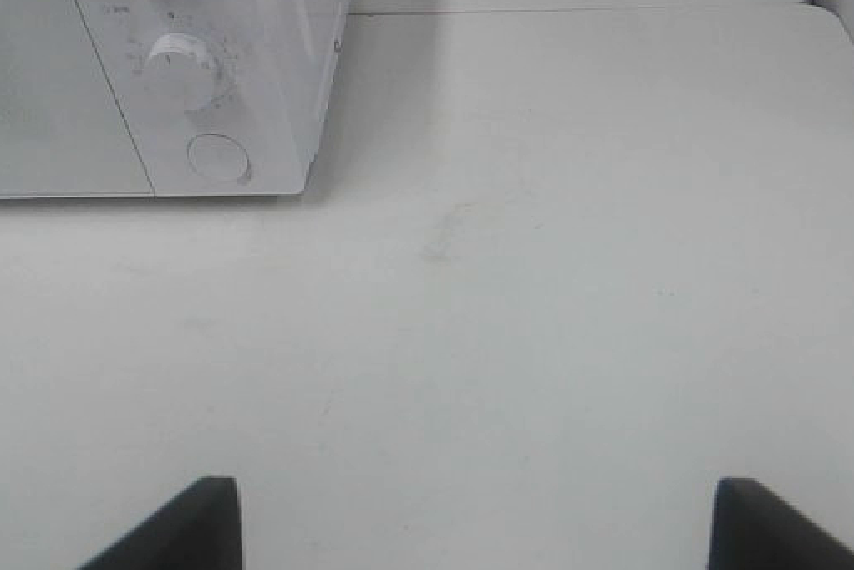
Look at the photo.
What horizontal-and-vertical displacement aligns the gripper with the microwave dial at (x=179, y=57)? I need it in centimetres. Return JSON. Count left and up as positive. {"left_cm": 14.5, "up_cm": 4.3}
What forward advance puts the fingertips level with the microwave dial at (x=179, y=57)? I need it in centimetres. Return JSON. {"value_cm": 35.0}
